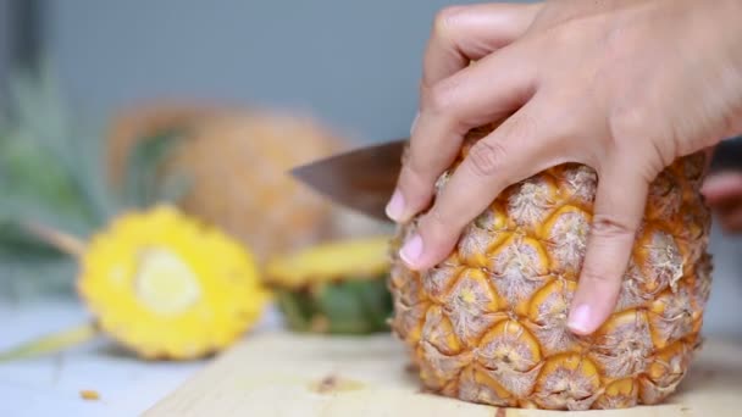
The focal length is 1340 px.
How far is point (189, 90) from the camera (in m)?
0.854
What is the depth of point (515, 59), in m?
0.369
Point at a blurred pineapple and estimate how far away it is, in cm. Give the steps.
Location: (242, 172)
Opposite edges: (117, 116), (376, 231)
Size in the image = √((376 − 117)² + (231 − 116)²) = 283 px
Actual size ≈ 14.0 cm
Distance from the camera = focal length × actual size / size in the image = 1340 × 14.0 / 283 = 66.3 cm
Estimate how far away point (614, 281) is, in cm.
36.5
